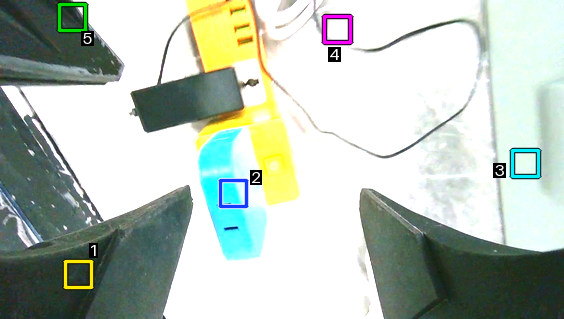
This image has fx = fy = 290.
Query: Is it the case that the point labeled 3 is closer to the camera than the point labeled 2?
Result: No.
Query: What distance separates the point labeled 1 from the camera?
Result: Close to 69 mm.
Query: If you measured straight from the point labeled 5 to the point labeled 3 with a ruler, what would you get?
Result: They're about 343 mm apart.
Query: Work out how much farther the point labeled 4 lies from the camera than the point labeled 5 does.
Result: About 128 mm.
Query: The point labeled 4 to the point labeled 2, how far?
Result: It comes to 191 mm.
